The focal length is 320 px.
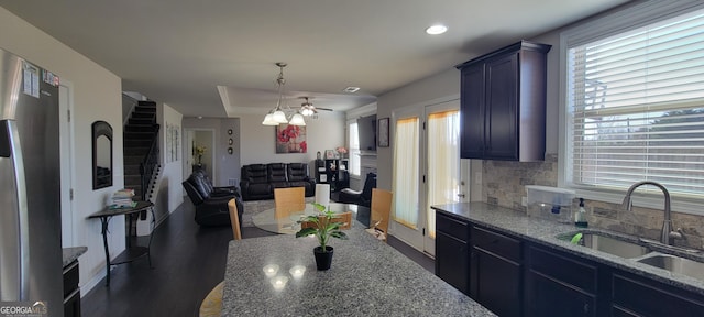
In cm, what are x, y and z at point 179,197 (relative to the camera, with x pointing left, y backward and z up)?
(439, -814, -99)

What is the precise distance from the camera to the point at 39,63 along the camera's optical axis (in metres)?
2.55

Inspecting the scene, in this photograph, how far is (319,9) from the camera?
2.18 metres

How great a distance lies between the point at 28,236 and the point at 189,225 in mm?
5372

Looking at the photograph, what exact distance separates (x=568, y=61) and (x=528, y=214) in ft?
4.16

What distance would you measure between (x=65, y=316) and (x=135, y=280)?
2176 mm

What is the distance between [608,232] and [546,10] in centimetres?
159

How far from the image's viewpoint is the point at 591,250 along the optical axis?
5.94ft

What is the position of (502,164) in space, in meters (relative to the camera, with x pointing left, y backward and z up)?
(-1.49, -3.17, -0.06)

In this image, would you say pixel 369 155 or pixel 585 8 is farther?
pixel 369 155

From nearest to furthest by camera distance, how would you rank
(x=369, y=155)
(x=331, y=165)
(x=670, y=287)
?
(x=670, y=287), (x=369, y=155), (x=331, y=165)

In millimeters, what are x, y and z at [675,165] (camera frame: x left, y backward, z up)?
(-1944, -1918, -43)

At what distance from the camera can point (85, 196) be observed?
332 cm

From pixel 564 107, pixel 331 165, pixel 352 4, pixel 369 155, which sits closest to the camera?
pixel 352 4

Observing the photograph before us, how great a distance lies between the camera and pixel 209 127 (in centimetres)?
926

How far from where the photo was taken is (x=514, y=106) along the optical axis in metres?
2.61

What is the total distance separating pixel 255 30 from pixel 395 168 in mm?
3258

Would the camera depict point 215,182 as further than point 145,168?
Yes

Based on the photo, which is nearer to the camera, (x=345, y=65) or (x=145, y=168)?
(x=345, y=65)

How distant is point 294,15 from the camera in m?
2.29

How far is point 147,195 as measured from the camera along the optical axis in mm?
5488

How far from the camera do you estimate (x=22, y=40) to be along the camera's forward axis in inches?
92.8

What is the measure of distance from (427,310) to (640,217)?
6.05 feet
